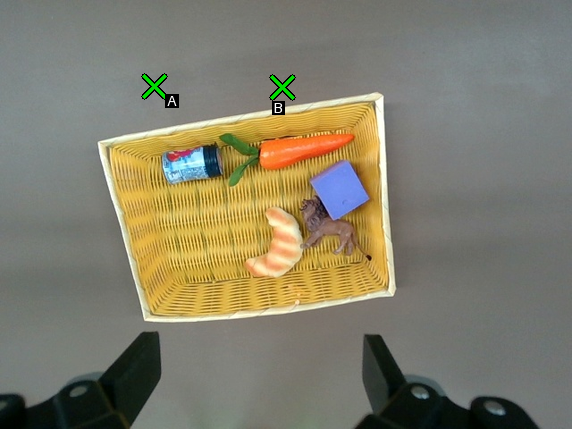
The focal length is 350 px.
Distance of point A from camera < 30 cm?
No.

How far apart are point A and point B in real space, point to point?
The distance is about 19.2 cm.

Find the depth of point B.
Maybe 51.0 cm.

